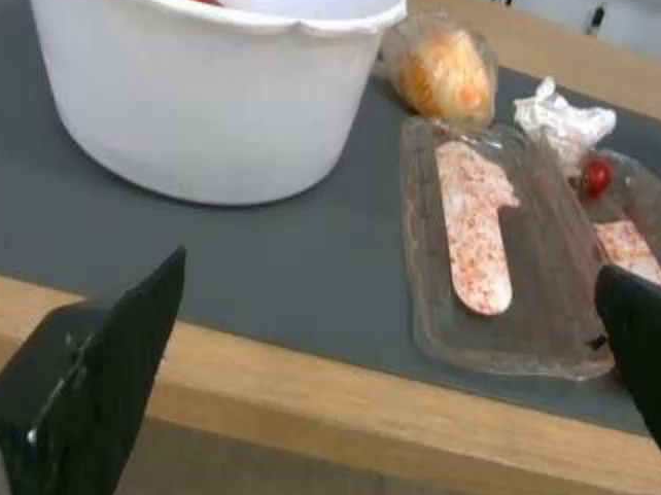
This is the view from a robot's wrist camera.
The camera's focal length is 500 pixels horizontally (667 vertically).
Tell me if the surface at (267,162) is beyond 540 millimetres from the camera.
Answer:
nope
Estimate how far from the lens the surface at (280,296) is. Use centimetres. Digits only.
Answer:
25.4
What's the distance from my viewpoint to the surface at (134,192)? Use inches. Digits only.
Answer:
10.9
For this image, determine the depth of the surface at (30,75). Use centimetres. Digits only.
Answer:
32.7
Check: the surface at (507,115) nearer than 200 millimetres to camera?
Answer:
nope
